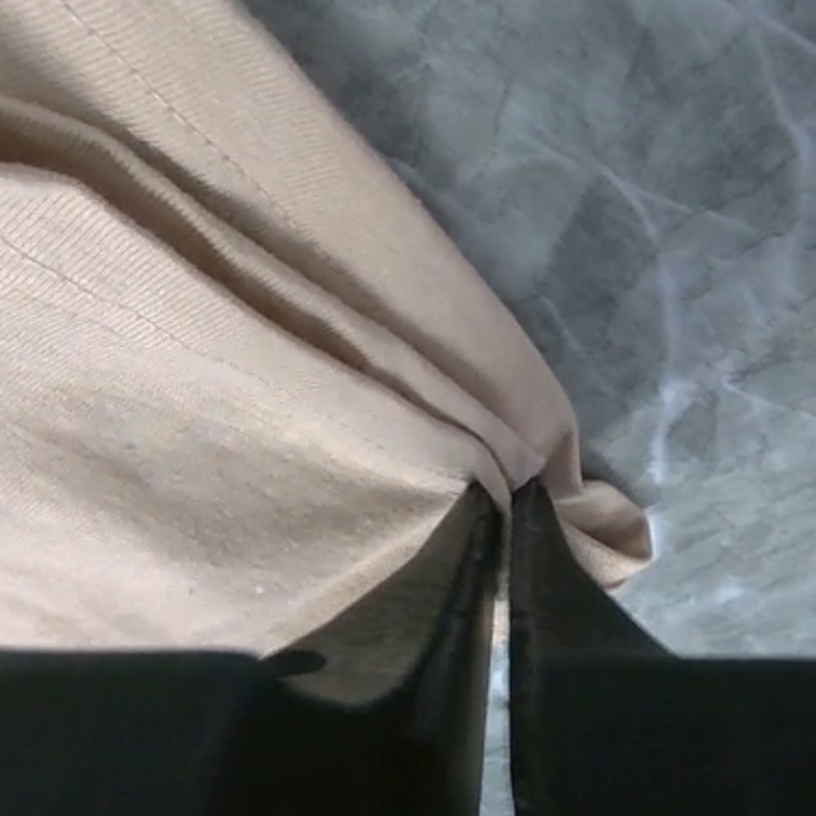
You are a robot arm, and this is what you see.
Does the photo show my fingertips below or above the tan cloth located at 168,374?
Below.
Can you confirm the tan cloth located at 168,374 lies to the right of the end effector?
No.
